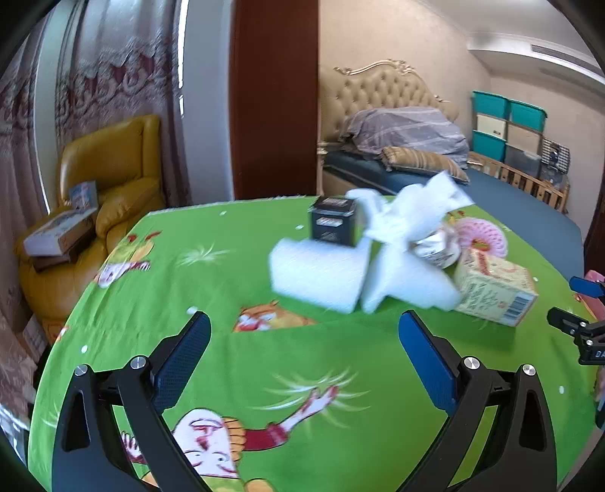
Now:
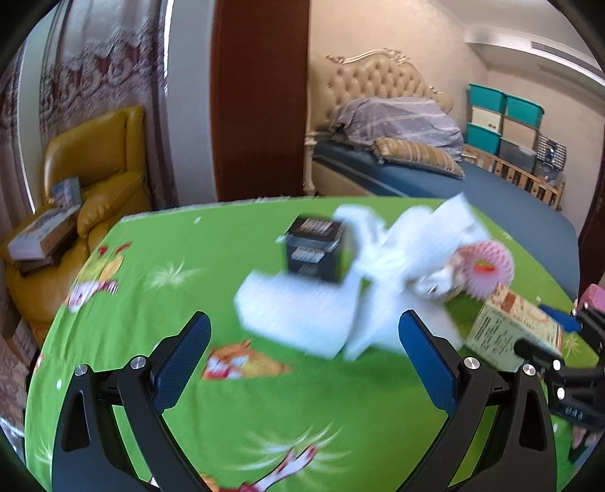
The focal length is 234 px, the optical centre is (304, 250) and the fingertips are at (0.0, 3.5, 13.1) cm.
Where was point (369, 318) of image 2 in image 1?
[380, 271]
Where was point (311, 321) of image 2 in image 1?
[332, 279]
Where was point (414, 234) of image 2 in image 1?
[411, 203]
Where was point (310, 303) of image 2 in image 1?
[330, 263]
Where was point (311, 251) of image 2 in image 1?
[331, 218]
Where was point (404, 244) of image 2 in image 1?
[403, 212]
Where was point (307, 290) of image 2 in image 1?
[328, 252]
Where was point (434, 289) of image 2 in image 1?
[431, 252]
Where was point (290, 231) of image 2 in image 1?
[315, 205]
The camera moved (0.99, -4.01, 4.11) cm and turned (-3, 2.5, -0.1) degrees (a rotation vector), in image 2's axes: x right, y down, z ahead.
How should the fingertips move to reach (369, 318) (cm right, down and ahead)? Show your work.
In image 1: (380, 271)
Lens distortion: small
With the camera's turn undone = (380, 271) rotated by (3, -2.5, 0.1) degrees = (369, 259)
Disparity in y = 259 - 318 = -59 px
Pixels from centre = 259 - 250 = 9 px
Depth = (focal length × move down - pixels from centre × move ahead) / disparity = (234 × (-4.01) - 9 × 4.11) / (-59) = (-938.34 - 36.99) / (-59) = -975.33 / (-59) = 16.5 cm
Right of the camera ≈ 4.9 cm
Down from the camera ≈ 5.1 cm
From the fingertips = (right, down, depth) - fingertips = (4.9, 5.1, 16.5) - (0.0, 3.5, 13.1) = (4.9, 1.6, 3.4) cm
Between the fingers? no
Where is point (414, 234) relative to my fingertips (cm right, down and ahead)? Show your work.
In image 1: (411, 203)
Lens distortion: too large to triangulate
Depth ≈ 15.4 cm
Right of the camera ≈ 7.8 cm
Down from the camera ≈ -1.1 cm
From the fingertips = (right, down, depth) - fingertips = (7.8, -1.1, 15.4) - (0.0, 3.5, 13.1) = (7.8, -4.6, 2.3) cm
Between the fingers? no
